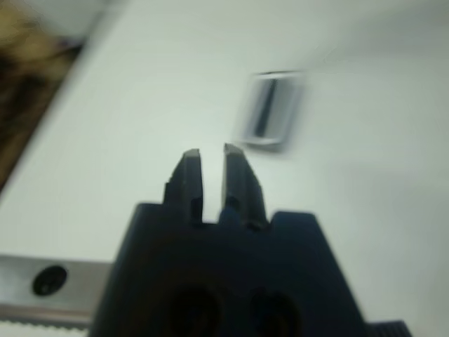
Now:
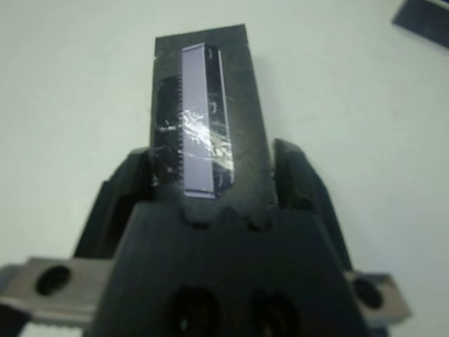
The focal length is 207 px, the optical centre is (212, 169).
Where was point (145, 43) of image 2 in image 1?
[144, 200]
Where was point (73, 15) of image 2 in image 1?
[107, 189]
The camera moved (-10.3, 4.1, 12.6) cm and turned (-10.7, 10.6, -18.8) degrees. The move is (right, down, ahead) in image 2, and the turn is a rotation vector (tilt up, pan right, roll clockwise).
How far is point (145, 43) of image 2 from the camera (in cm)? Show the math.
Same point in image 1: (144, 200)
Lens distortion: small
Without the rotation = (144, 200) rotated by (10.7, -10.6, 18.8) degrees = (98, 131)
Shift in y = 131 - 43 = 88 px
Pixels from centre = 131 - 169 = -38 px
Depth = (focal length * move down - pixels from centre * move ahead) / shift = (207 * 4.1 - (-38) * 12.6) / 88 = (848.7 - (-478.8)) / 88 = 1327.5 / 88 = 15.1 cm
